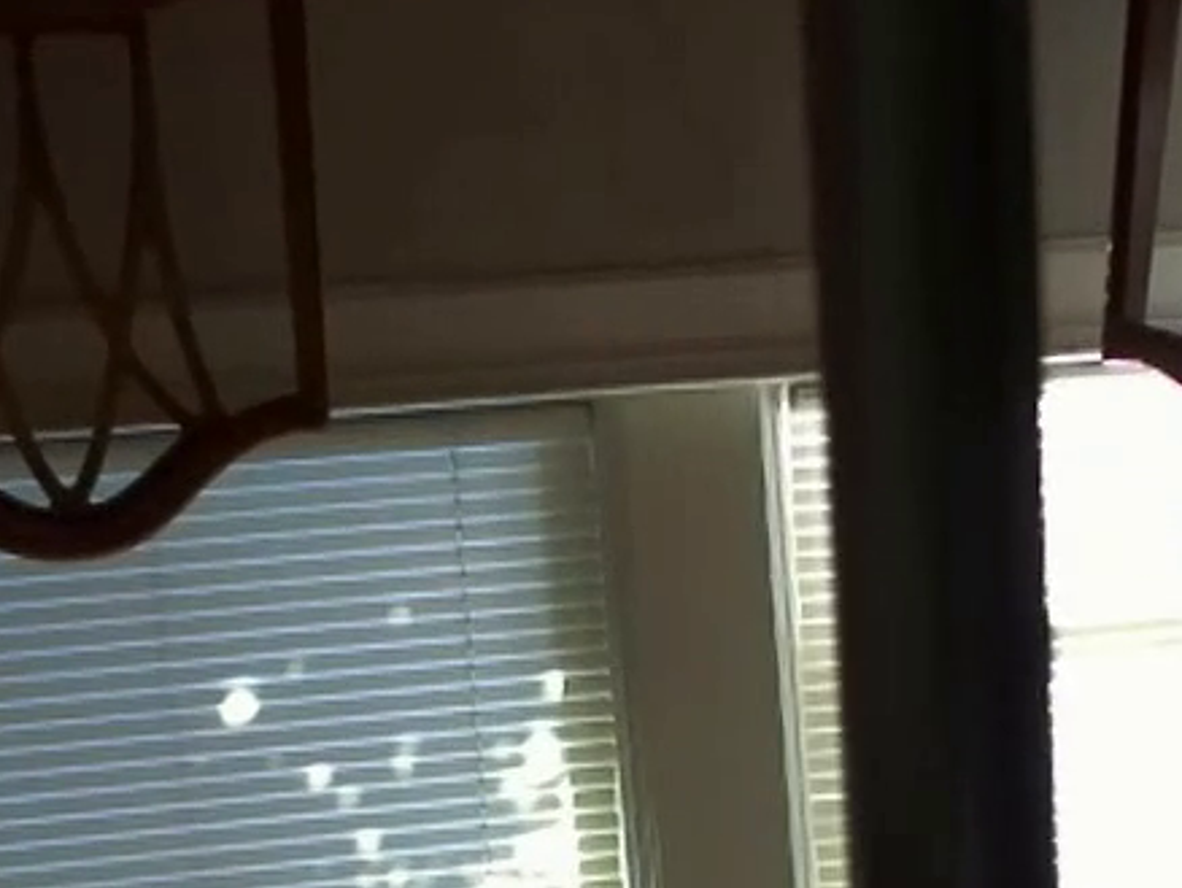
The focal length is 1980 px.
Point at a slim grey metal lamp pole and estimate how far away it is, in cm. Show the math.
Pixel: (962, 838)
Edges: (840, 606), (1039, 600)
Size in pixels = √((1039 - 840)² + (606 - 600)²) = 199 px
Actual size ≈ 1.4 cm
Depth = focal length · actual size / size in pixels = 1980 · 1.4 / 199 = 13.9 cm
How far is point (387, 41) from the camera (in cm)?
150.5
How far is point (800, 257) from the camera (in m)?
1.600
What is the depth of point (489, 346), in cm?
154.2
